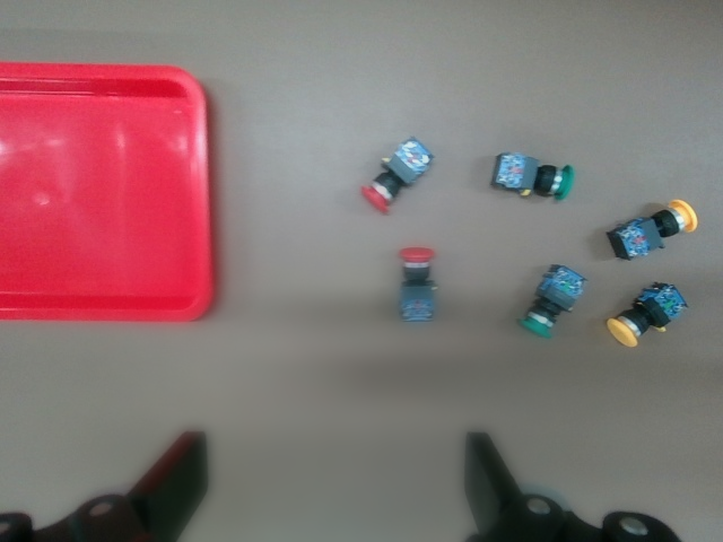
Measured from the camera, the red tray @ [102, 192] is 47.7 cm away.
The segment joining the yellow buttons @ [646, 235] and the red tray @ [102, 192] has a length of 59.3 cm.
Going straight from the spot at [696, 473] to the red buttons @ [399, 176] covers 51.0 cm.
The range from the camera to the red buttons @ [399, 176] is 45.0 cm.
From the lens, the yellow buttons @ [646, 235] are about 46.5 cm away.
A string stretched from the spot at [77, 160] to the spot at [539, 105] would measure 50.4 cm.
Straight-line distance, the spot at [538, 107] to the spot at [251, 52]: 31.1 cm.
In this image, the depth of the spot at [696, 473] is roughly 53.0 cm.
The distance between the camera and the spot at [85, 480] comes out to 52.9 cm.
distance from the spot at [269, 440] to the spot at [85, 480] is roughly 23.2 cm
